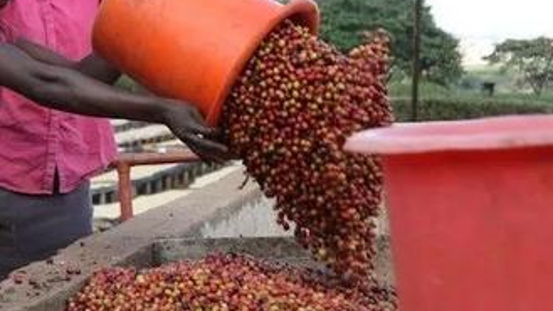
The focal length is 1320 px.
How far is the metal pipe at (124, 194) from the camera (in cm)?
509.0
